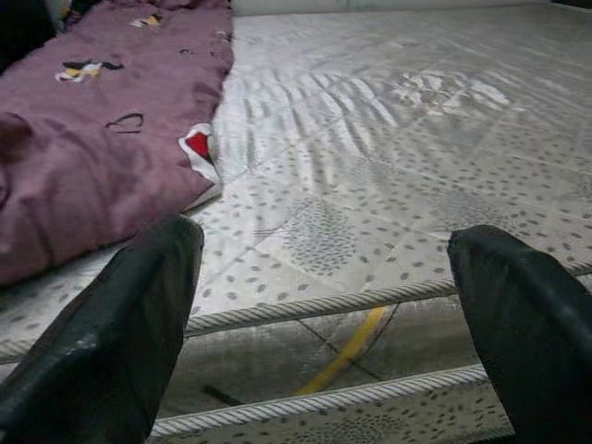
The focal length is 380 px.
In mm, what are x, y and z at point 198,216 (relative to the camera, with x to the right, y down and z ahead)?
(-94, -2, 365)

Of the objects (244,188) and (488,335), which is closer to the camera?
(488,335)

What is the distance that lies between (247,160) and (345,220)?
163 mm

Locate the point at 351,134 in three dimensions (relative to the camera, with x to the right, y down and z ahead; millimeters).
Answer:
(76, -116, 516)

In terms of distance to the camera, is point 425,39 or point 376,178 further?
point 425,39

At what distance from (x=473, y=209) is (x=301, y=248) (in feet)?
0.580

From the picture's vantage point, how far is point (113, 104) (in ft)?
1.784

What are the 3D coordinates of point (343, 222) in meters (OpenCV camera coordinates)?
(0.044, 0.003, 0.356)

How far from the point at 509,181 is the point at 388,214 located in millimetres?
153

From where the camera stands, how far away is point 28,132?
12.20 inches

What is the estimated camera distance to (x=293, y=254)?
319 mm

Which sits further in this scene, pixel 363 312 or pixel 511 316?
pixel 363 312

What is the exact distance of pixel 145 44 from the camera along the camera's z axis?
0.864 metres

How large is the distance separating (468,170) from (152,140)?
1.179 ft

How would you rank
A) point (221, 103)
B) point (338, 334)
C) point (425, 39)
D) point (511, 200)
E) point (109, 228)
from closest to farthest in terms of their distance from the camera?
point (338, 334), point (109, 228), point (511, 200), point (221, 103), point (425, 39)

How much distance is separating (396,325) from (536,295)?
0.724 ft

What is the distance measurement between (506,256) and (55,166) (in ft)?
1.056

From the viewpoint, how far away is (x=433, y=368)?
0.952ft

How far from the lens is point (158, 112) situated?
497 millimetres

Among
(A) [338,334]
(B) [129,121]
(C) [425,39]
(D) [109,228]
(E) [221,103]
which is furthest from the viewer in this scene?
(C) [425,39]

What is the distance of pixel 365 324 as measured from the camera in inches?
10.75

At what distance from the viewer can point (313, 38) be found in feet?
3.369

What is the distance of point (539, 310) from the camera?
6.6 centimetres
